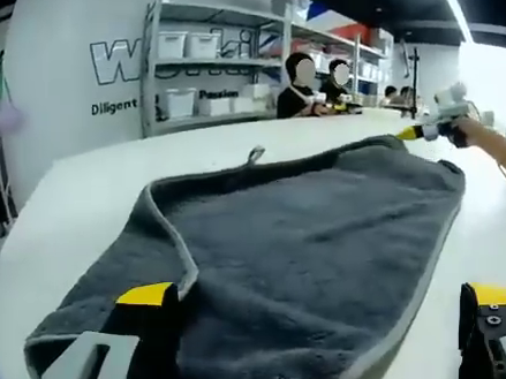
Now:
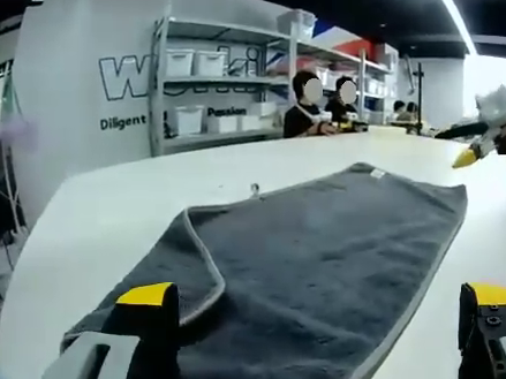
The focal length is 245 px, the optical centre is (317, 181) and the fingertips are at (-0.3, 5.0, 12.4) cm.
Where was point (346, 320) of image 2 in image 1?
[344, 313]
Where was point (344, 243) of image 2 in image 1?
[336, 224]
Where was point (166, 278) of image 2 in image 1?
[136, 268]
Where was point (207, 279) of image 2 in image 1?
[178, 267]
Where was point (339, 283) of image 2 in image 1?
[333, 270]
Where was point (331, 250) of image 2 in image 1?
[322, 231]
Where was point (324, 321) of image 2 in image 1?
[318, 315]
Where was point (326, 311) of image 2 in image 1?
[320, 303]
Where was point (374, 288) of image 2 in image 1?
[374, 274]
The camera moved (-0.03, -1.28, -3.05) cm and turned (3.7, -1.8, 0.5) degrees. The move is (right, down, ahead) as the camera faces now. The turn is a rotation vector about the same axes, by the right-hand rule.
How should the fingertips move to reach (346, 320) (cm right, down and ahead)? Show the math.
Match in image 1: (344, 313)
Lens distortion: too large to triangulate
Depth by eye ≈ 18.3 cm
Right of the camera ≈ 2.5 cm
Down from the camera ≈ 11.9 cm
Offset = (right, down, depth) − fingertips = (2.5, 11.9, 18.3) − (-0.3, 5.0, 12.4) = (2.8, 6.9, 5.9) cm
Would closing now pinch that exact spot? no
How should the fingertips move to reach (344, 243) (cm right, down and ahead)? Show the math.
Match in image 1: (336, 224)
Lens distortion: small
With the camera's turn undone = (336, 224) rotated by (-3.7, 1.8, -0.5) degrees = (345, 240)
Shift in y = 240 − 243 = -3 px, too small to triangulate
Depth by eye ≈ 30.9 cm
Right of the camera ≈ 3.5 cm
Down from the camera ≈ 8.1 cm
Offset = (right, down, depth) − fingertips = (3.5, 8.1, 30.9) − (-0.3, 5.0, 12.4) = (3.8, 3.1, 18.5) cm
Would closing now pinch that exact spot? no
